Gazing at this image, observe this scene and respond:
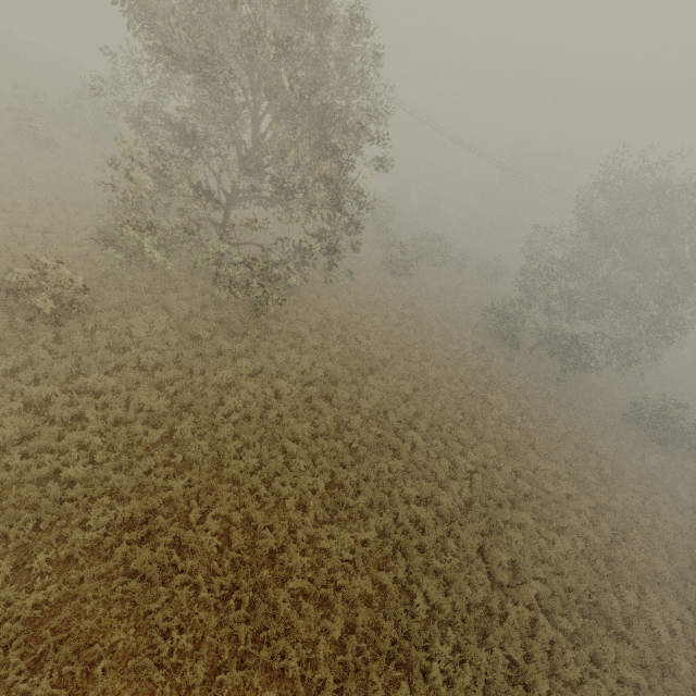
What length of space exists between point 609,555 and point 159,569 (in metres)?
18.0

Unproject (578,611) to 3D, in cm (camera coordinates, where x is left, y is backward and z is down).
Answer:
(-823, -1245, 944)

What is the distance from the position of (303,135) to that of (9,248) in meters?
13.0

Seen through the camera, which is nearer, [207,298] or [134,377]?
[134,377]

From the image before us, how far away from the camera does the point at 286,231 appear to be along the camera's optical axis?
27.3m

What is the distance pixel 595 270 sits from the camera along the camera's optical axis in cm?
2478

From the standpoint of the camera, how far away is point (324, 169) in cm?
1366

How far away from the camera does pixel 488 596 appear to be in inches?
444

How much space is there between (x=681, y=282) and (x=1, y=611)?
32.1 meters

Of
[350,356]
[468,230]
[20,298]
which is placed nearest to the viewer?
[20,298]

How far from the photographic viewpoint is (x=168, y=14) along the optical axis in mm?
9797

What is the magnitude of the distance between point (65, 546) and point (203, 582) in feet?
10.7

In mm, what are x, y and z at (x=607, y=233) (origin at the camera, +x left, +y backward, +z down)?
(-16048, -21531, -7099)

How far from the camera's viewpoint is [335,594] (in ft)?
32.0

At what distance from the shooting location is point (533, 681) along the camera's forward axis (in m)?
10.2

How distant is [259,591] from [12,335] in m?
11.3

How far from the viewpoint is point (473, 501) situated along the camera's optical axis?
14477 millimetres

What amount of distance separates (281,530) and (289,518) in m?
0.85

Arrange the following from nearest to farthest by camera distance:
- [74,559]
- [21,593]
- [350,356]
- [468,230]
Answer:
[21,593] → [74,559] → [350,356] → [468,230]

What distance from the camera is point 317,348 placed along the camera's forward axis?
59.4ft

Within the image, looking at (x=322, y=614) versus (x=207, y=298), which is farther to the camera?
(x=207, y=298)

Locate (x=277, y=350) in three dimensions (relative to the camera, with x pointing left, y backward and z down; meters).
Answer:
(3.32, -16.47, 0.13)

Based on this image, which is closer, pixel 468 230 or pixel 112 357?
pixel 112 357
